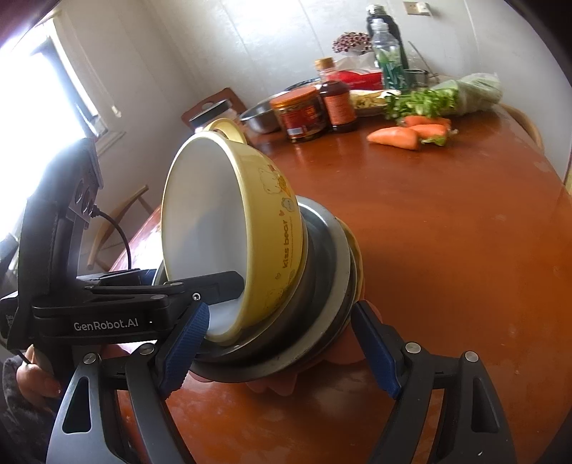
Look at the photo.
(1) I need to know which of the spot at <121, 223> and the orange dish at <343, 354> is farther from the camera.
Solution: The spot at <121, 223>.
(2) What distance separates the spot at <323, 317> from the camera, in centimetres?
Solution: 10.7 cm.
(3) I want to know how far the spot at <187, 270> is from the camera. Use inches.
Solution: 6.1 in.
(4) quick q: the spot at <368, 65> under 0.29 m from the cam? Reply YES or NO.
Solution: NO.
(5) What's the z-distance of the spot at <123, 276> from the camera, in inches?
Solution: 5.8 in.
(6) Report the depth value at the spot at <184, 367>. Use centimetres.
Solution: 7.5 cm.
